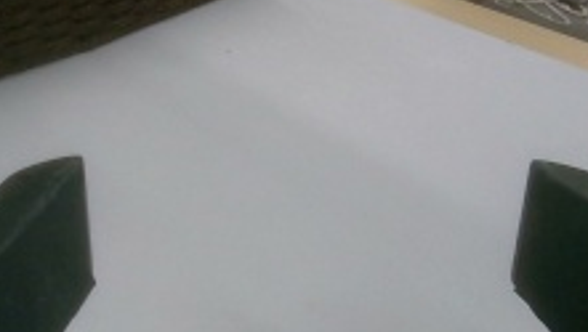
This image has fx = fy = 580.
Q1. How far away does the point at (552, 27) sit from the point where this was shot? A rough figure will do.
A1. 206 centimetres

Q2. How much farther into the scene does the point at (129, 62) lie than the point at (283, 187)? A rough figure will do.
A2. 9 centimetres

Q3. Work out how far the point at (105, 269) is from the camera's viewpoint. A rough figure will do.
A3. 26 centimetres

